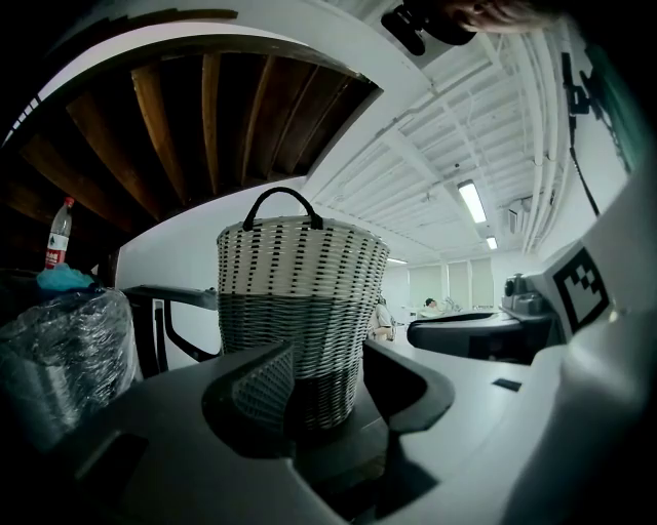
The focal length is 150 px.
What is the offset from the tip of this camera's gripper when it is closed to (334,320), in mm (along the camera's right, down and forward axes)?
(3, 47, 155)

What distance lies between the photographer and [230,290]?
260 millimetres

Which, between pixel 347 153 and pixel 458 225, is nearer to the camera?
pixel 347 153

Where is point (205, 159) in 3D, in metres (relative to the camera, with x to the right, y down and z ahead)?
(-0.845, -0.725, 0.784)

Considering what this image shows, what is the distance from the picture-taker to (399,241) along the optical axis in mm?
3962

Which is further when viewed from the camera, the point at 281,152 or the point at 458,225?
the point at 458,225

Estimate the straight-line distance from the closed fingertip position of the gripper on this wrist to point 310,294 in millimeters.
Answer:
141

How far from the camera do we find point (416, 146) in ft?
4.18

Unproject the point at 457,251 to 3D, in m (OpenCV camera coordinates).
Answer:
(4.135, -0.386, 4.110)

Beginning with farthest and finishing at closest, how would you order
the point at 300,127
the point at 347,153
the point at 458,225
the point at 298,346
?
1. the point at 458,225
2. the point at 347,153
3. the point at 300,127
4. the point at 298,346

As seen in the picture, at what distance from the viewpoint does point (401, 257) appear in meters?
5.02

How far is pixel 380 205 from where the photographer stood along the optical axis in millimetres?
2515

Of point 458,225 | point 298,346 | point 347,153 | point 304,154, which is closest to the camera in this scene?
point 298,346

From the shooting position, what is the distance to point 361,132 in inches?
40.55

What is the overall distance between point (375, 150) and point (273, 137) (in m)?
1.06

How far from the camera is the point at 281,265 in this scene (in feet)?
0.80

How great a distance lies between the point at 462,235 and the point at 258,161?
4.37m

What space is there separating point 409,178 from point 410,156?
0.60m

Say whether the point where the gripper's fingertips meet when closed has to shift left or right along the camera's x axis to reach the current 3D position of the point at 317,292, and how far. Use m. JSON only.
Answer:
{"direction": "left", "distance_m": 0.025}

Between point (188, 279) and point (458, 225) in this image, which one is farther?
point (458, 225)

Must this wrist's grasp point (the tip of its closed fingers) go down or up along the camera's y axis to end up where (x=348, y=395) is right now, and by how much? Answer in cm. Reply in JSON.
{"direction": "down", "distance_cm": 24.3}

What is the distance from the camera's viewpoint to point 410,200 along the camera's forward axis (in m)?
2.17

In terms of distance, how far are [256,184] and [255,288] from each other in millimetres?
1636

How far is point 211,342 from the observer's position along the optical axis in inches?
31.44

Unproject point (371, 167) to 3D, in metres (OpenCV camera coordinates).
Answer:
(0.530, -1.187, 1.692)

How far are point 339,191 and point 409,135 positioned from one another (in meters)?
1.26

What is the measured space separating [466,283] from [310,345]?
6.10 metres
